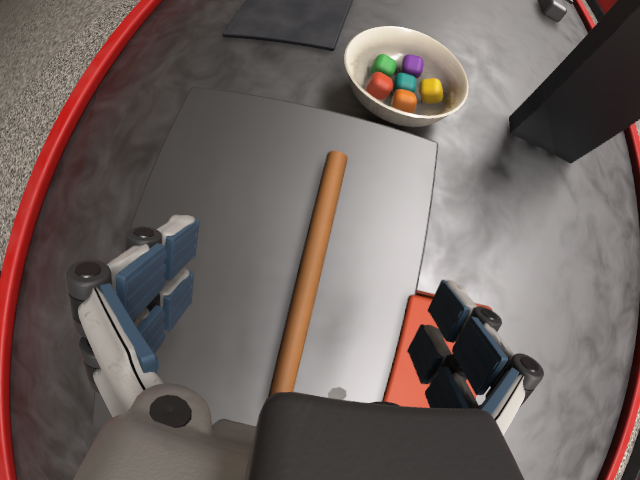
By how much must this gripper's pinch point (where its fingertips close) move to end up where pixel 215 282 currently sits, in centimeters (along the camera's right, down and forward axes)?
(-8.1, 0.8, 8.8)

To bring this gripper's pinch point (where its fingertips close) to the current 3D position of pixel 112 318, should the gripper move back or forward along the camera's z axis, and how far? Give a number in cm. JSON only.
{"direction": "back", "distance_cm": 8.7}

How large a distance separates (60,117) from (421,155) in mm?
464

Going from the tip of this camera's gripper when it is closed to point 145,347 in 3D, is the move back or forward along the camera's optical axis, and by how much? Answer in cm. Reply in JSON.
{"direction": "back", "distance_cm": 9.1}

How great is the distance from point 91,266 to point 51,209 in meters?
0.360

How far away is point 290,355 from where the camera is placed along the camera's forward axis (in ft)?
0.694

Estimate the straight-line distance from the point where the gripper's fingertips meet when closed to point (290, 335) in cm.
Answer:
8.2

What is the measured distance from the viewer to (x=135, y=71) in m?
0.334

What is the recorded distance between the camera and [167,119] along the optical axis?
12.50 inches

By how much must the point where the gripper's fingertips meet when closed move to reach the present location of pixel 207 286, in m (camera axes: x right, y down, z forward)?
(-0.088, 0.011, 0.087)

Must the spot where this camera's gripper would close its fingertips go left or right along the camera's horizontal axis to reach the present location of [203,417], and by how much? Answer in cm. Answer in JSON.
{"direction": "left", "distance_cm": 1.7}

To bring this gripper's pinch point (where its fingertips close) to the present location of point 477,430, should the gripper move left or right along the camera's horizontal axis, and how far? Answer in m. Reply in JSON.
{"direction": "right", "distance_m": 0.023}

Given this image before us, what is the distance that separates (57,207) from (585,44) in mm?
628

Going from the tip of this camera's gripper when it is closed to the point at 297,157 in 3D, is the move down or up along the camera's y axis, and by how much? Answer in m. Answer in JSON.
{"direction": "up", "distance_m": 0.099}

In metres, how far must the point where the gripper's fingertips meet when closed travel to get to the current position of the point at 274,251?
0.103

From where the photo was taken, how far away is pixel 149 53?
342 millimetres

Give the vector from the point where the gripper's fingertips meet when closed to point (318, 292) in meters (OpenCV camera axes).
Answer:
(0.002, 0.015, 0.092)

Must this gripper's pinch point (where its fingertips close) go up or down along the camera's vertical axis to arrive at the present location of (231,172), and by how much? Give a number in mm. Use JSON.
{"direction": "up", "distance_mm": 85}

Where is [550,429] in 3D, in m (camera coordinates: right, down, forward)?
(0.292, 0.240, 0.255)

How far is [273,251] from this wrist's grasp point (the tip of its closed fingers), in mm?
103
